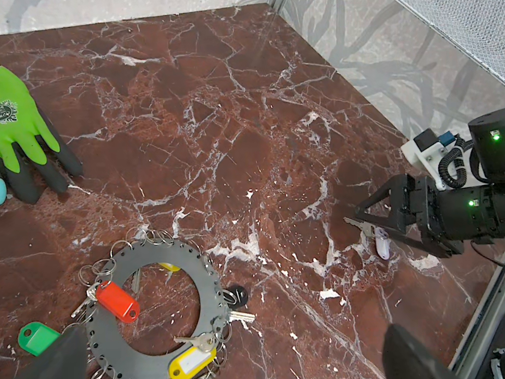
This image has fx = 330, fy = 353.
If arms enter from the left and right edges of the photo and the nearer arm always does the grasp, should the left arm take the red key near (113, 298)?
yes
Which object has less sideways clearance from the picture's right border, the yellow tag near (192, 361) or the red key near (113, 298)?
the yellow tag
To lose sight of the green tag near (37, 335) as quickly as possible by panning, which way should the camera go, right or left?
right
When the yellow tag near (192, 361) is pulled away from the green tag near (37, 335), which side of the yellow tag near (192, 361) goes last, left or right?
left
